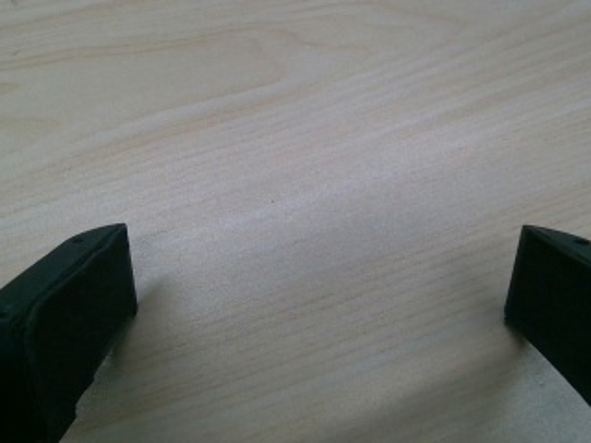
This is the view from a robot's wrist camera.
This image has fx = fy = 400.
Query: Between point <488, 139> and point <560, 275>, which is further from where the shot was taken?
Result: Point <488, 139>
Query: Could you tell me how far apart point <560, 275> and point <488, 139> really are?
Result: 6.4 cm
Query: Straight-line distance, point <444, 137> to point <50, 133>?
Result: 12.3 cm
Query: Say which is more distant from the camera: point <442, 362> or point <540, 161>.
Result: Point <540, 161>
Query: Tell me the distance from the camera to point <185, 333>.
Result: 9.9 cm
Query: How far is it from point <442, 362> over to point <540, 161>?
Result: 6.9 cm
